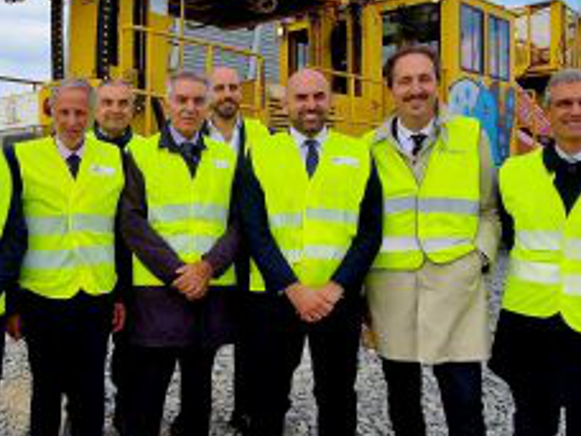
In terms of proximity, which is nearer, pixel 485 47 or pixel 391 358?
pixel 391 358

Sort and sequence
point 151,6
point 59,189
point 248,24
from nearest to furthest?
1. point 59,189
2. point 151,6
3. point 248,24

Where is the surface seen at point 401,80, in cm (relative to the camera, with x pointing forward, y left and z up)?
(324, -48, 65)

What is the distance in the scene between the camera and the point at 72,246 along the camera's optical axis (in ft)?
10.1

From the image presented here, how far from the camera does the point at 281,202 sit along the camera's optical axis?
3.31 m

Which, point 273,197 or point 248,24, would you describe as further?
point 248,24

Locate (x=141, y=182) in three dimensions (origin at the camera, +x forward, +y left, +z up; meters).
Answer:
(3.27, 0.74, 0.17)

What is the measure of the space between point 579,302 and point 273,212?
128cm

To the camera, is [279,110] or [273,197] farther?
[279,110]

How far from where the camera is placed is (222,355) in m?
6.02

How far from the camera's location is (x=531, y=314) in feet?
10.8

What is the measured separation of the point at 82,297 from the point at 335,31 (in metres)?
8.20

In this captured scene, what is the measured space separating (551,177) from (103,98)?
87.0 inches

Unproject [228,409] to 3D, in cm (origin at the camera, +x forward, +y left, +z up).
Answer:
(491, 48, -128)

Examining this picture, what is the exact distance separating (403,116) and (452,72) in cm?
727

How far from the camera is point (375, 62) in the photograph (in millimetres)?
10619

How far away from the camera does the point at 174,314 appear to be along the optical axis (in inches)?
130

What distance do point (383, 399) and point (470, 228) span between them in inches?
90.0

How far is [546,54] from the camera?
13.8m

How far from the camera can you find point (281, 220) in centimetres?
332

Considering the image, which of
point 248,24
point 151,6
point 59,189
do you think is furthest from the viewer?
point 248,24

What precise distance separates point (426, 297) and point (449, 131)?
2.47ft

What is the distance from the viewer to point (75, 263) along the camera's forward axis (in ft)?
10.1
